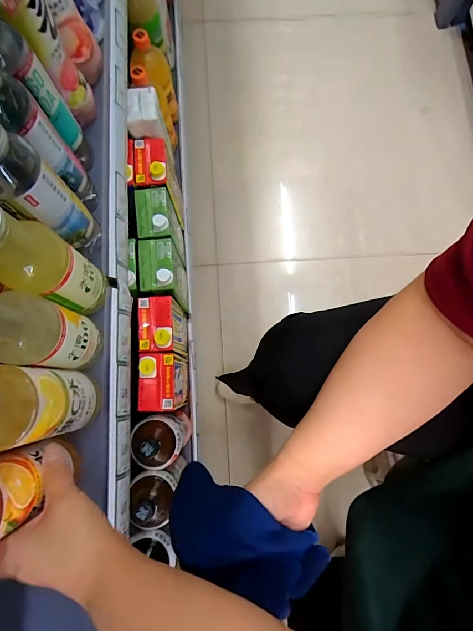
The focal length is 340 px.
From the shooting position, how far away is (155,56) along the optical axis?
0.689 metres

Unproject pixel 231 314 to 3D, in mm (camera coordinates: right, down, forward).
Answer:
(-14, -2, 922)

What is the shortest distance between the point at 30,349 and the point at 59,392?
0.044 meters

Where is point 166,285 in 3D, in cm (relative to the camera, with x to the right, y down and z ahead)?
(-11.8, -5.0, 57.9)

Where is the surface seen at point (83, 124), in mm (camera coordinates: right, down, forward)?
(-196, -245, 440)

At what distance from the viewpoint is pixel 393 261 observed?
0.911m

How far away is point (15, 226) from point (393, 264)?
0.871 meters

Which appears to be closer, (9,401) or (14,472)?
(9,401)

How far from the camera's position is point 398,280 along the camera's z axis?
35.63 inches

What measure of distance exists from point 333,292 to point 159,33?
70.4 cm

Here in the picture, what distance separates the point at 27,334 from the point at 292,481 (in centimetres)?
26.8

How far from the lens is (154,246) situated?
0.585m

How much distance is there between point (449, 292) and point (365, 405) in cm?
11.5

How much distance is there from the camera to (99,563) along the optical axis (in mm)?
256

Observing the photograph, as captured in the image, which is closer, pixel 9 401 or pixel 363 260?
pixel 9 401

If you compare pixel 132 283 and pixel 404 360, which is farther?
pixel 132 283

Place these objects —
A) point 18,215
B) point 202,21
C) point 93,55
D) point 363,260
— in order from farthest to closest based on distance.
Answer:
point 202,21 > point 363,260 > point 93,55 > point 18,215

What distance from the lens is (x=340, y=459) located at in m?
0.313

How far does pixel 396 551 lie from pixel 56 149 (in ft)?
2.047

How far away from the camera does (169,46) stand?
2.733ft

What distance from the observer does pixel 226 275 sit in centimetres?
91.8

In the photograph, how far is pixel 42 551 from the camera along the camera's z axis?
26.3cm

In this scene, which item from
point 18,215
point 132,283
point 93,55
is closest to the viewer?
point 18,215
